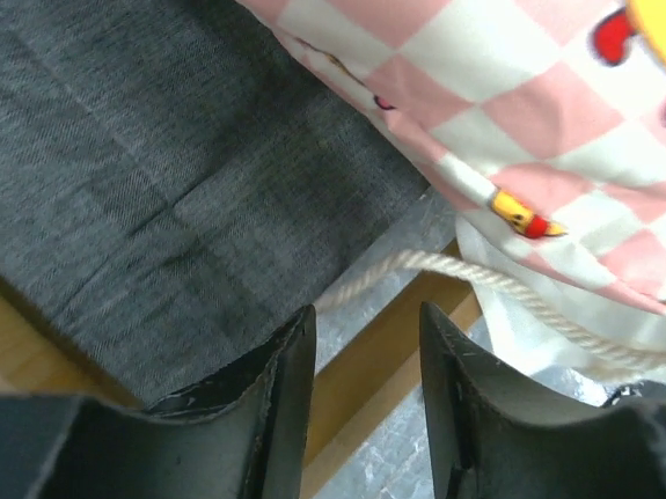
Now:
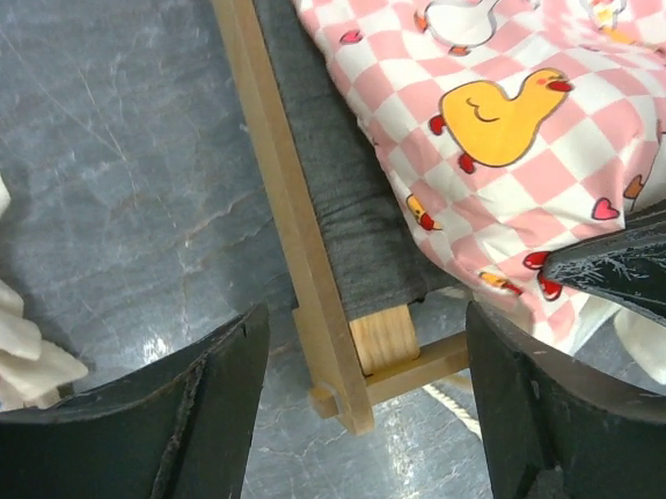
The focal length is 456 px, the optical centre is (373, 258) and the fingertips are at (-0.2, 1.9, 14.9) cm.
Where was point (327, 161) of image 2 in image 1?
[16, 214]
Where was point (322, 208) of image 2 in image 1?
[46, 304]
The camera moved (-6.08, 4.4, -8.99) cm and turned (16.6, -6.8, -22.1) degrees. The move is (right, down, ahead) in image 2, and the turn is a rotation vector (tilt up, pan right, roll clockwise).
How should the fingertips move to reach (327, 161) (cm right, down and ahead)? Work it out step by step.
Match in image 1: (16, 214)
Lens distortion: small
Corrected for the turn = (16, 214) rotated by (-16.6, 6.8, 22.1) degrees = (116, 233)
Disparity in x = 116 - 327 = -211 px
Pixels from centre = 116 - 373 = -257 px
Depth = (focal length × move right - pixels from centre × move ahead) / disparity = (456 × (-6.08) - (-257) × (-8.99)) / (-211) = (-2772.48 - 2310.43) / (-211) = -5082.91 / (-211) = 24.1 cm
Right of the camera = (x - centre x) × depth / focal length = (327 - 373) × 24.1 / 456 = -2.4 cm
Down from the camera = (y - centre y) × depth / focal length = (161 - 258) × 24.1 / 456 = -5.1 cm
Offset = (right, down, depth) - fingertips = (-2.4, -5.1, 24.1) - (-0.2, 1.9, 14.9) = (-2.2, -7.0, 9.2) cm
Between the fingers? no
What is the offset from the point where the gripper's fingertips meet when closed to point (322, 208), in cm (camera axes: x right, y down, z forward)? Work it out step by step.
Match in image 1: (46, 304)
Lens distortion: small
Corrected for the turn = (46, 304) rotated by (-16.6, 6.8, 22.1) degrees = (94, 317)
Disparity in x = 94 - 322 = -228 px
Pixels from centre = 94 - 373 = -279 px
Depth = (focal length × move right - pixels from centre × move ahead) / disparity = (456 × (-6.08) - (-279) × (-8.99)) / (-228) = (-2772.48 - 2508.21) / (-228) = -5280.69 / (-228) = 23.2 cm
Right of the camera = (x - centre x) × depth / focal length = (322 - 373) × 23.2 / 456 = -2.6 cm
Down from the camera = (y - centre y) × depth / focal length = (208 - 258) × 23.2 / 456 = -2.5 cm
Offset = (right, down, depth) - fingertips = (-2.6, -2.5, 23.2) - (-0.2, 1.9, 14.9) = (-2.4, -4.4, 8.3) cm
Between the fingers? no
